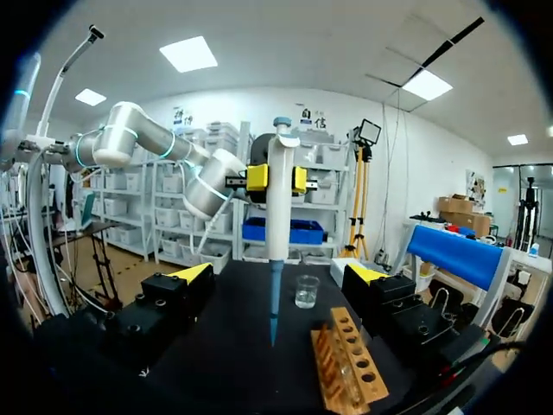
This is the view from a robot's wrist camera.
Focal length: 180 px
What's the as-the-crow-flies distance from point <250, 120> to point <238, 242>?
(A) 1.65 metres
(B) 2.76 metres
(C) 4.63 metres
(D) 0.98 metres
(A)
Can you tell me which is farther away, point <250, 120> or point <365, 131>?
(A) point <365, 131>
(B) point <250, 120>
(B)
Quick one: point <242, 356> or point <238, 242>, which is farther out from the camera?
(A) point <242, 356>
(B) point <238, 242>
(B)
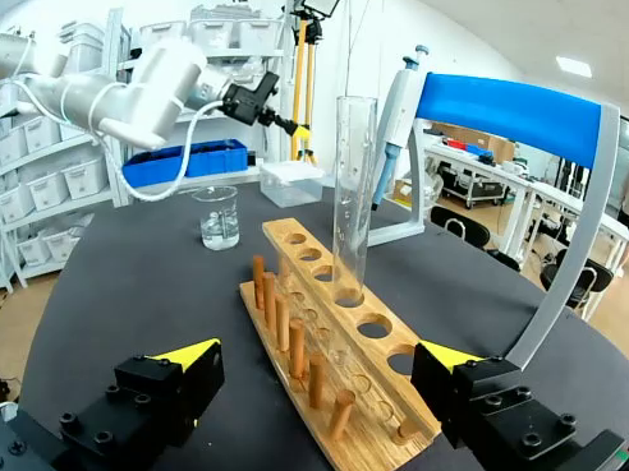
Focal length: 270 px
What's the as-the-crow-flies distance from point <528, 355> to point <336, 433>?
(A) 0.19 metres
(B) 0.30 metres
(A)
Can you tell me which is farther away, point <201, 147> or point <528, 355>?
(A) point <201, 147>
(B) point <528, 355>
(A)
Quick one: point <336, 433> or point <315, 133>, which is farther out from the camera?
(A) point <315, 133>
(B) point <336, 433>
(A)
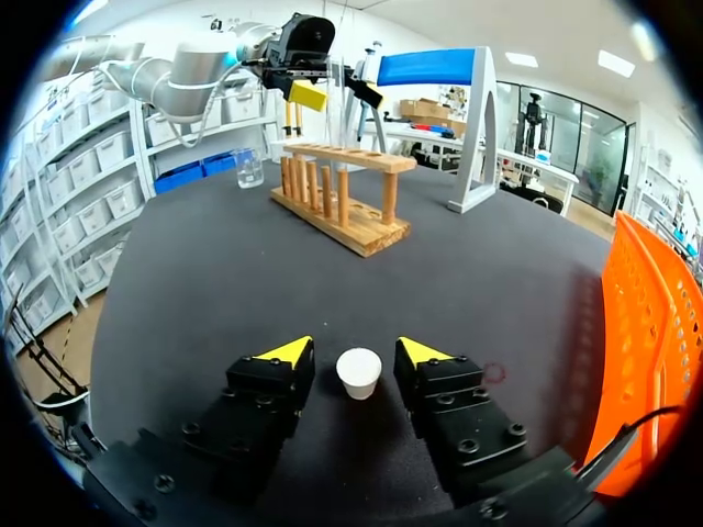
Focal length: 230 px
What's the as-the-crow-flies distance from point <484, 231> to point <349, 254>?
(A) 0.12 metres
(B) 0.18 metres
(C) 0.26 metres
(B)
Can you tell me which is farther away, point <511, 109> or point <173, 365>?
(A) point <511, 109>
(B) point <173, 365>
(A)
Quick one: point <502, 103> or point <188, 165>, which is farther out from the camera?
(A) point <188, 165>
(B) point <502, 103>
(B)
